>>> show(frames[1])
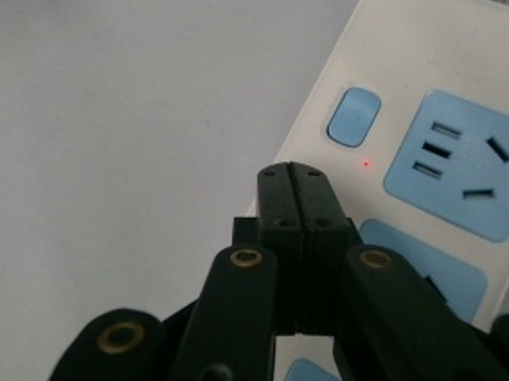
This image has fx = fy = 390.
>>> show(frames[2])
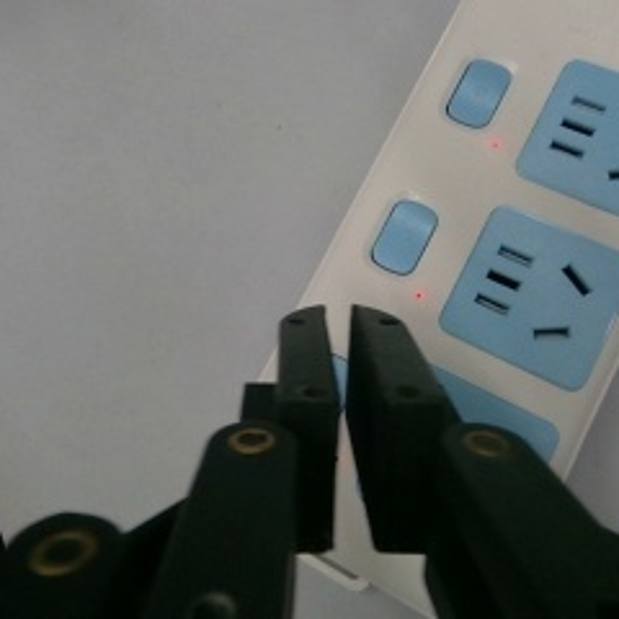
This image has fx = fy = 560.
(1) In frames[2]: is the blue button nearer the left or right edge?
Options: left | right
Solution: right
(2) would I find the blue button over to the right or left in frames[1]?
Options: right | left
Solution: right
